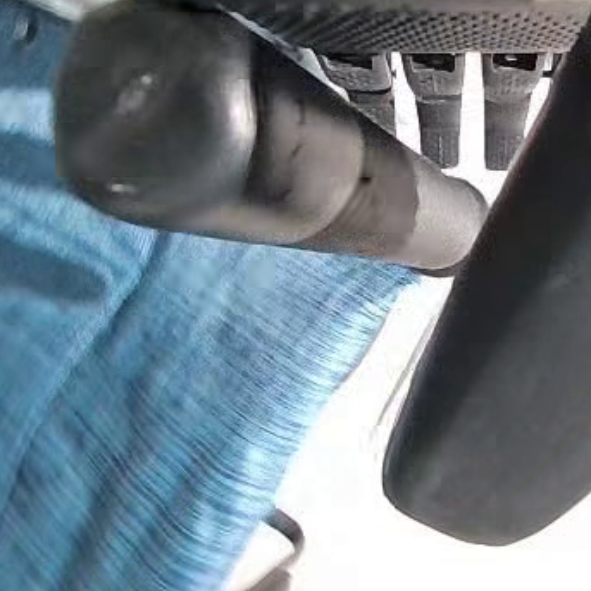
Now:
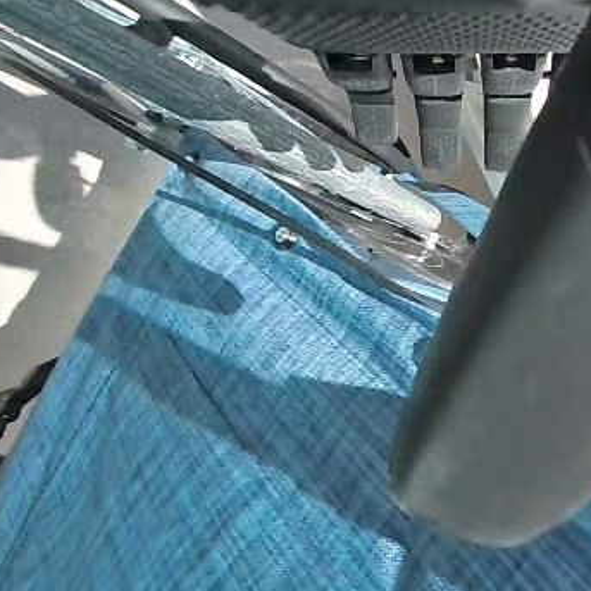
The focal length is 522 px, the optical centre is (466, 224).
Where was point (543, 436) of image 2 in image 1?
on the gripper
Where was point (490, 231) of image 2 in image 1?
on the gripper
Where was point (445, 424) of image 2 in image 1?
on the gripper
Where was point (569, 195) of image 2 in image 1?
on the gripper
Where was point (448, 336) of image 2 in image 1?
on the gripper
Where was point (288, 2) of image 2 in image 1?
on the gripper
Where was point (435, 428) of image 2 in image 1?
on the gripper
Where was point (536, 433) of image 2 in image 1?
on the gripper
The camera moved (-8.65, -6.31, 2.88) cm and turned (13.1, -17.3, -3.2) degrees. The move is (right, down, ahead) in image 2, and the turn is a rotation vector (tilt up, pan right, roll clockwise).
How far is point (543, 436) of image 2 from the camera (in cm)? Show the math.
In image 1: it moves with the camera, so can't triangulate
Estimated depth ≈ 8.0 cm
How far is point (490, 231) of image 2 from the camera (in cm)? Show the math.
In image 1: it moves with the camera, so can't triangulate
Estimated depth ≈ 7.6 cm
